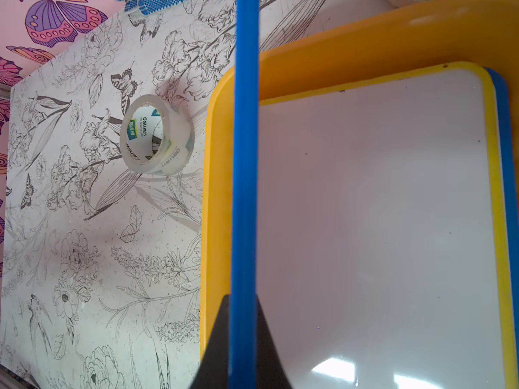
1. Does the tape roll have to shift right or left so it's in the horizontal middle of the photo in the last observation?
right
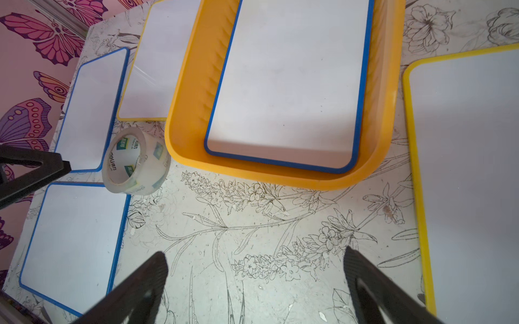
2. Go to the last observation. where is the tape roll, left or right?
left
